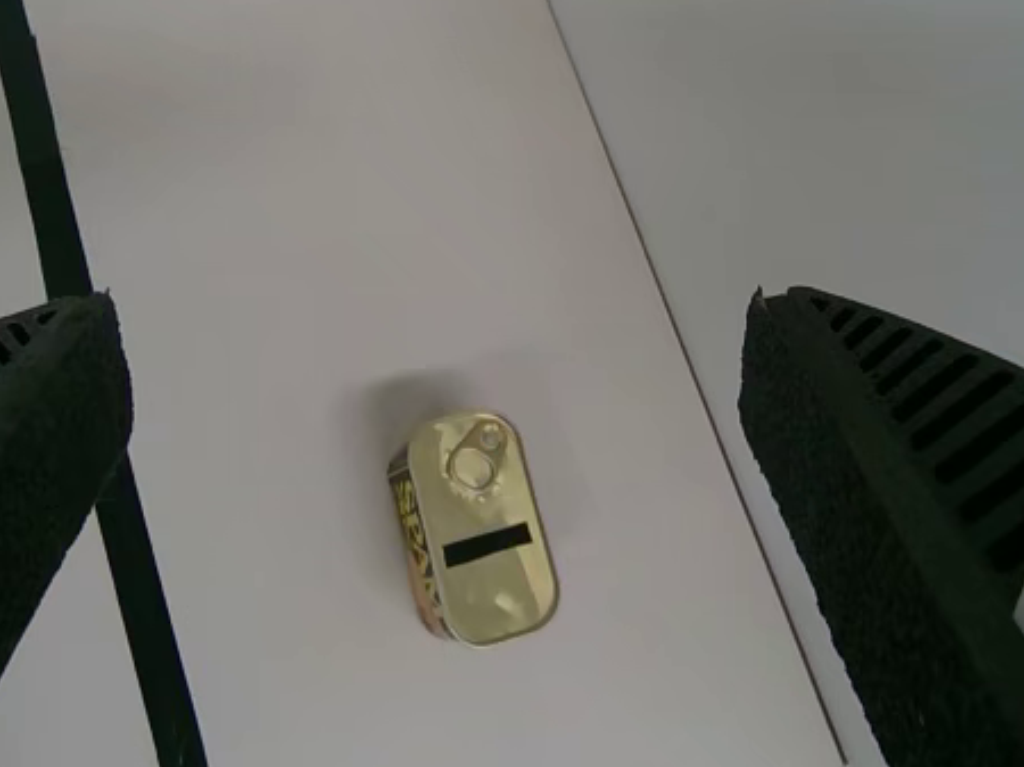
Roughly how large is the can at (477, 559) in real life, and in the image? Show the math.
True size: about 9.9 cm
Endpoints: (441, 419), (499, 641)
Size in pixels = sqrt((499 - 441)^2 + (641 - 419)^2) = 229 px
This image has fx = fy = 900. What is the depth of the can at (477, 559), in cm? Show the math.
Distance from the camera = focal length * true size / size in pixels = 900 * 9.9 / 229 = 38.9 cm
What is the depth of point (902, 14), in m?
0.365
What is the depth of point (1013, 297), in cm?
34.8
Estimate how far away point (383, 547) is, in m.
0.429
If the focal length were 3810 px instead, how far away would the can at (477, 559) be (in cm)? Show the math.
Distance from the camera = focal length * true size / size in pixels = 3810 * 9.9 / 229 = 164.7 cm
